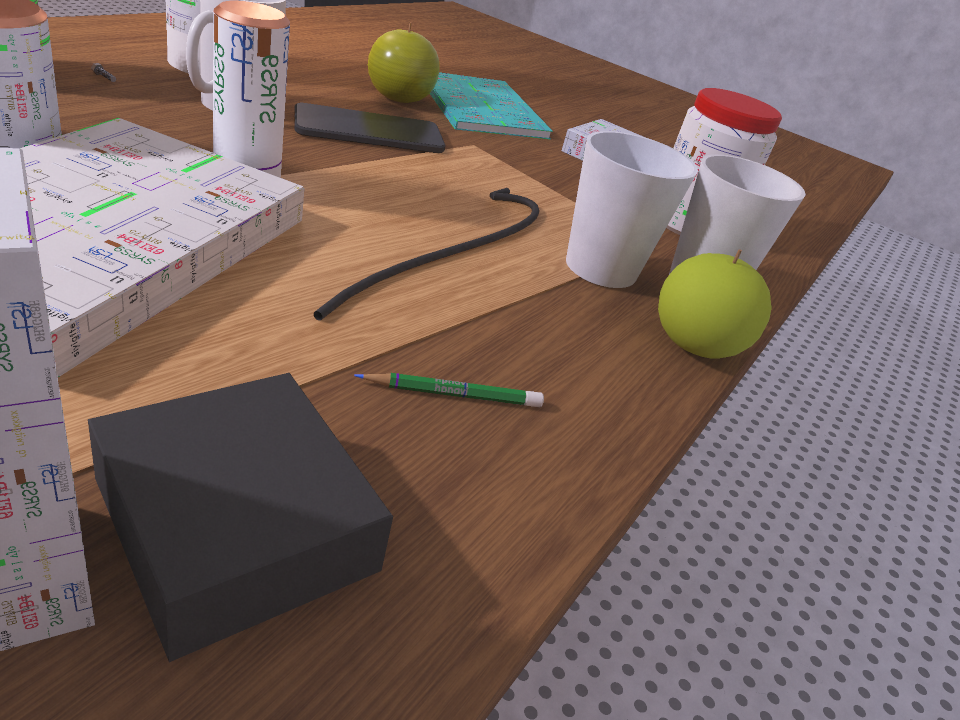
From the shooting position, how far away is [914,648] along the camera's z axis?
1.188 metres

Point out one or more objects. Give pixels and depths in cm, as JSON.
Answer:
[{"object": "book", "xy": [139, 226], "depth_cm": 46.2}, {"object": "box", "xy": [235, 508], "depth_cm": 29.4}]

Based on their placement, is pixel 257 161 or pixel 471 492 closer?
pixel 471 492

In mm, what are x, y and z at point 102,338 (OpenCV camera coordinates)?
(-208, -12, 403)

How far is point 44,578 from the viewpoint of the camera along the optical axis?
0.256 metres

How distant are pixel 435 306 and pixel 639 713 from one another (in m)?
0.745

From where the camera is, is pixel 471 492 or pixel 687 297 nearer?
pixel 471 492

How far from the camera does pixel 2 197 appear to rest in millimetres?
203

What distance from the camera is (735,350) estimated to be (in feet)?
1.689

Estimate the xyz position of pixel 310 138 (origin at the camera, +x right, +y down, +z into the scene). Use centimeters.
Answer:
(-16.5, -21.6, 71.4)

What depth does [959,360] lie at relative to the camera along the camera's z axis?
2.067 meters

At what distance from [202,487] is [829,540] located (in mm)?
1327

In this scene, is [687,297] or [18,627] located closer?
[18,627]

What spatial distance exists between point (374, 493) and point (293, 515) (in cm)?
3.6

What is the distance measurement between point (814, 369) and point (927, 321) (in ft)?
2.181

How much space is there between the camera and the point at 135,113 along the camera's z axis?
67.2 centimetres

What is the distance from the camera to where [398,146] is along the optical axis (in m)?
0.735

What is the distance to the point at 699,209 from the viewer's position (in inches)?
22.04
